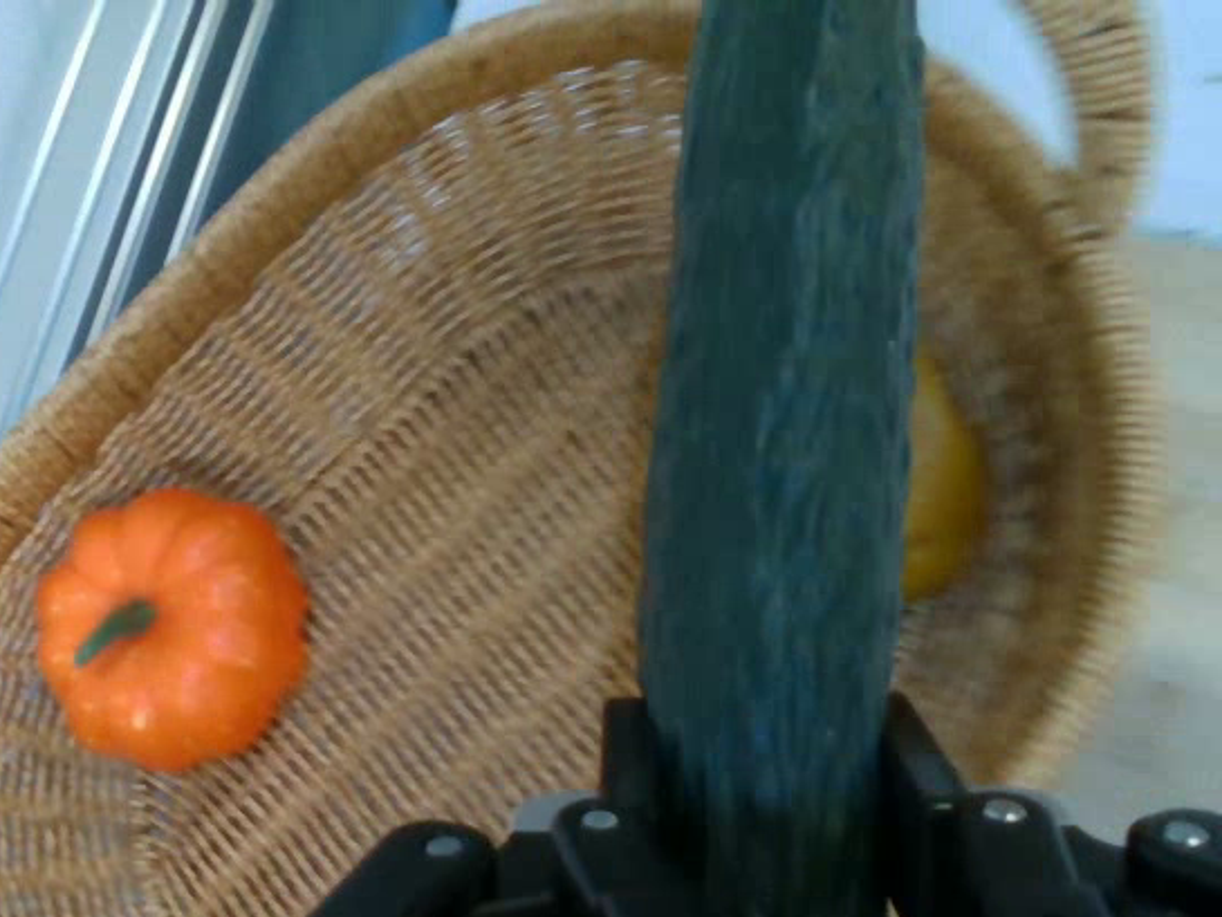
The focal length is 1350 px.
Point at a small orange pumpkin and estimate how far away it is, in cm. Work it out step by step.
Pixel: (169, 624)
Edge pixels: (172, 489), (172, 772)
Size in the image = 772 − 489 = 283 px
Real size ≈ 8.2 cm
Depth = focal length × real size ÷ size in the image = 1350 × 8.2 ÷ 283 = 39.1 cm
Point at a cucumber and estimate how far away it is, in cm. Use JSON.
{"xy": [783, 402], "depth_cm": 15.9}
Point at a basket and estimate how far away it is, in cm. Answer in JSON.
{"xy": [460, 270], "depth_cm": 42.0}
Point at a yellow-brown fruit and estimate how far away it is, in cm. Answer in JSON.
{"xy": [942, 483], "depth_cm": 32.2}
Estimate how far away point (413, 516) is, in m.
0.419
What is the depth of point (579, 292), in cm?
41.9
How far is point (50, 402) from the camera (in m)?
0.388
